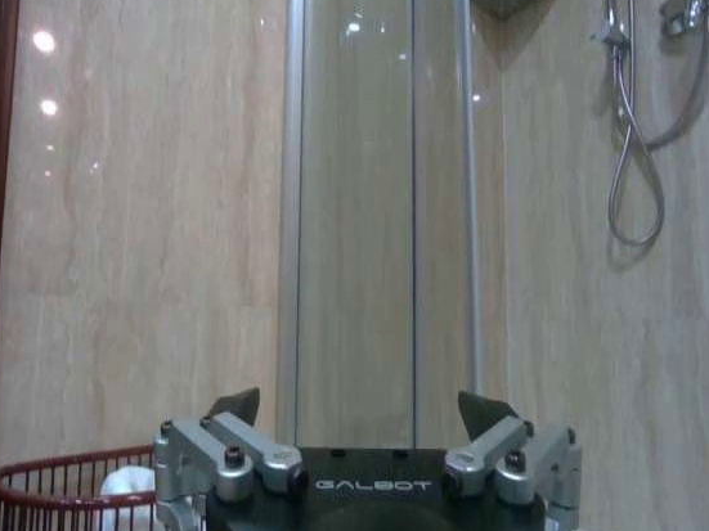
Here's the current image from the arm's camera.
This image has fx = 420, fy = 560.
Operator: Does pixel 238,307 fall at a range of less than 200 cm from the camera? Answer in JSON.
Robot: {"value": true}
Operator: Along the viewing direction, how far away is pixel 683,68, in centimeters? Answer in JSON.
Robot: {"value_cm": 110.7}
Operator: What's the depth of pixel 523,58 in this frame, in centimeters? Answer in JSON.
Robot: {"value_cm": 145.0}
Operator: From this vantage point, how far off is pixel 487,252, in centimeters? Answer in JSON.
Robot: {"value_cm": 136.4}
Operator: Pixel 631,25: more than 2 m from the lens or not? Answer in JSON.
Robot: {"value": false}
